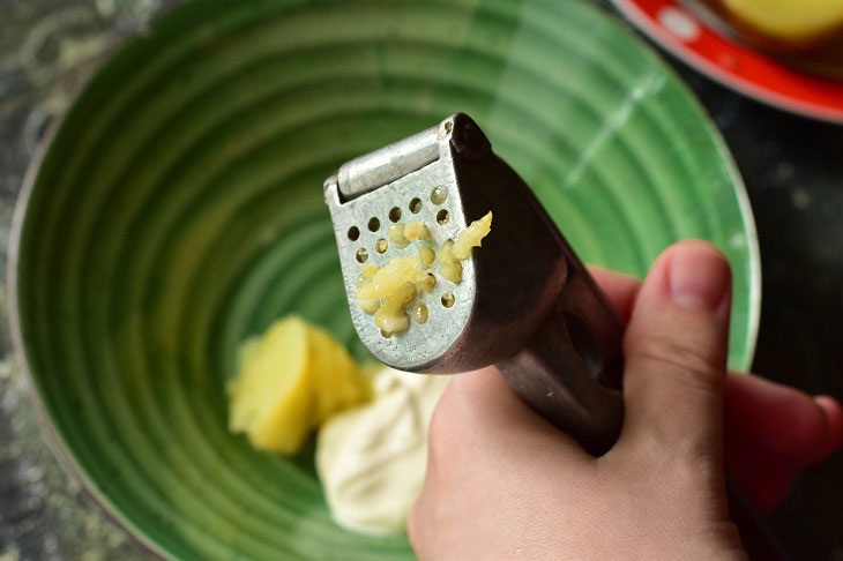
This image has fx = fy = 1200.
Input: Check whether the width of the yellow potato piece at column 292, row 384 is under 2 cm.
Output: No
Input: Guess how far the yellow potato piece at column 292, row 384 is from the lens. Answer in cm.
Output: Roughly 40.2 cm from the viewpoint.
